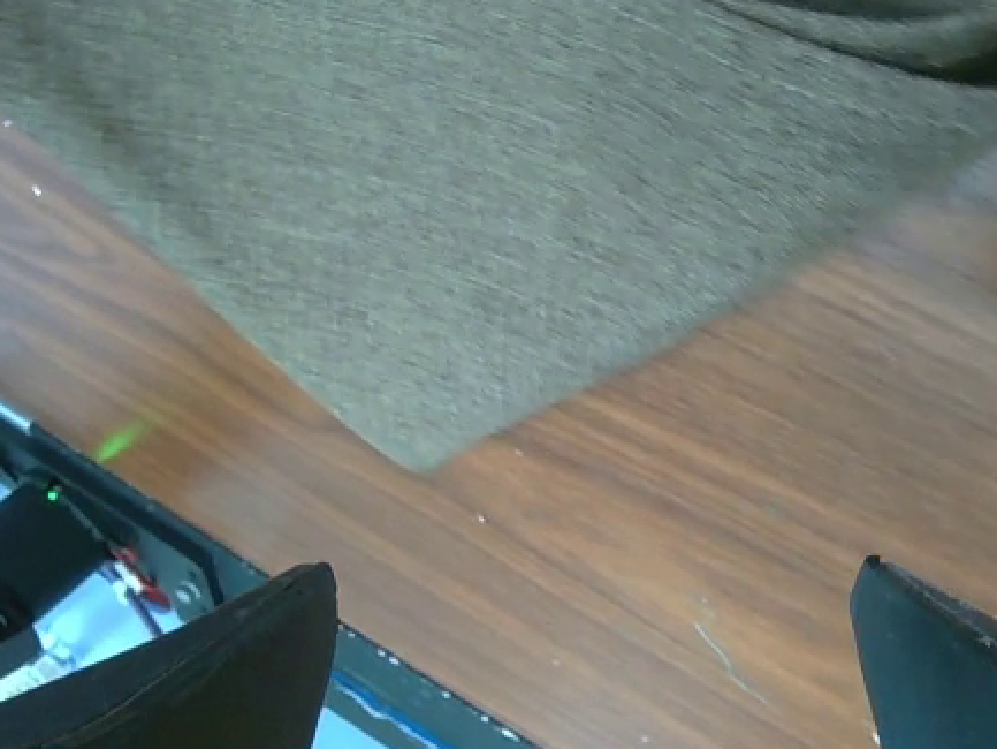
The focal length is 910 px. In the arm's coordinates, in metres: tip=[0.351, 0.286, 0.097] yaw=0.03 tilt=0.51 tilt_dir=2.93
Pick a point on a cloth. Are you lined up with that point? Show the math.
Cloth: pixel (468, 148)
Where the gripper would land: (771, 324)
Error right in the picture ≈ -0.077 m
Error up in the picture ≈ 0.024 m
Picture right, in the arm's axes = (cos(yaw), sin(yaw)) = (cos(0.03), sin(0.03)) = (1.000, 0.030)
Picture up, in the arm's axes = (-sin(yaw), cos(yaw)) = (-0.030, 1.000)
Move = error right * picture right + error up * picture up = -0.077 * (1.000, 0.030) + 0.024 * (-0.030, 1.000) = (-0.078, 0.022) m
New position = tip + move = (0.351, 0.286) + (-0.078, 0.022) = (0.273, 0.308) m
Length of the move = sqrt((-0.078)^2 + 0.022^2) = 0.081 m
Lined up (within 0.02 m)? 0.081 >= 0.02, so no
